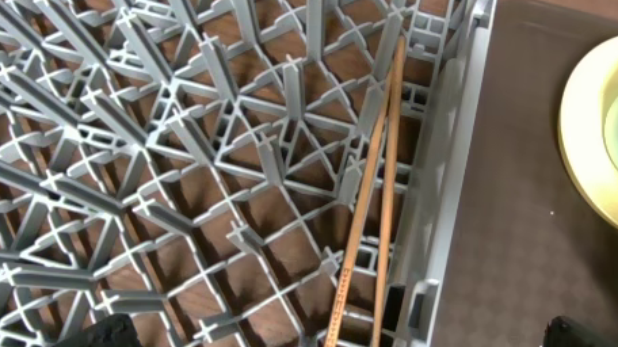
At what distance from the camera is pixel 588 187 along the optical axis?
326mm

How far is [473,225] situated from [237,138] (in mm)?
191

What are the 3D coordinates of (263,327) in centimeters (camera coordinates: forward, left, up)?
(31.3, 3.2, -11.0)

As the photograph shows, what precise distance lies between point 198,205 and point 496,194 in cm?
22.9

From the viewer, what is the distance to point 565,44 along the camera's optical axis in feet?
1.22

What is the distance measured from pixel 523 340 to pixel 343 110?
0.715 feet

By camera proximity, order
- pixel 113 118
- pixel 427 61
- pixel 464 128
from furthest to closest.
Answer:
pixel 427 61
pixel 113 118
pixel 464 128

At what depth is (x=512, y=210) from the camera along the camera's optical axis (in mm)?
333

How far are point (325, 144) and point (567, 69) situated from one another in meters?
0.22

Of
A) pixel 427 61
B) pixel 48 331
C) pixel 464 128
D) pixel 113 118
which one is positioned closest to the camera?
pixel 464 128

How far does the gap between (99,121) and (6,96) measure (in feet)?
0.22

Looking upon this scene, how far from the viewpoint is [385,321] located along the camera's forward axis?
30.3cm

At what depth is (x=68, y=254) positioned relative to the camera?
0.32 meters

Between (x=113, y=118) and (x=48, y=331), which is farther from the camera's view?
(x=48, y=331)

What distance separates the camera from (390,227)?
1.023ft

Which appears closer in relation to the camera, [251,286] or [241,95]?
[251,286]

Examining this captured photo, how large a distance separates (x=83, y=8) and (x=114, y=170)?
146 millimetres

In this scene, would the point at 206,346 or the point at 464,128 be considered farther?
the point at 206,346

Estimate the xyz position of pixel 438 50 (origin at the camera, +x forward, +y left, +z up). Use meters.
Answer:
(0.358, -0.106, 0.100)

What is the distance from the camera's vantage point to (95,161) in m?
0.34

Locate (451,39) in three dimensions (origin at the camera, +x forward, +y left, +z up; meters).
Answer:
(0.336, -0.110, 0.103)

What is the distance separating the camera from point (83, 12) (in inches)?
14.25

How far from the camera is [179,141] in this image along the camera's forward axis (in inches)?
13.51
